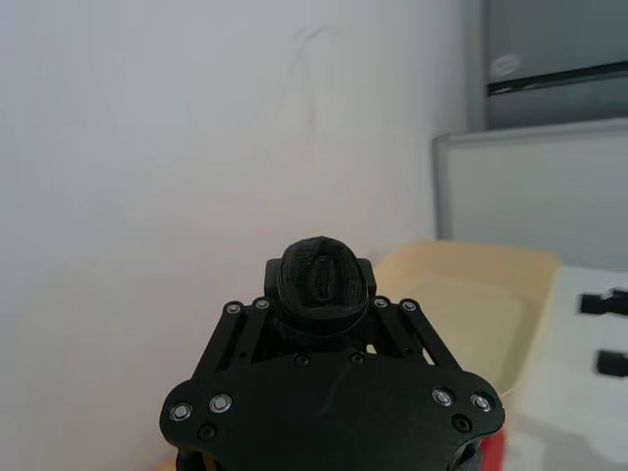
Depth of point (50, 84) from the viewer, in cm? 29.1
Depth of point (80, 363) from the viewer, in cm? 33.2
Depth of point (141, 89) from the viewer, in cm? 34.6
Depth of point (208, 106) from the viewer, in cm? 40.4
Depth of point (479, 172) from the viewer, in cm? 90.8
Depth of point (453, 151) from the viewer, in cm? 92.2
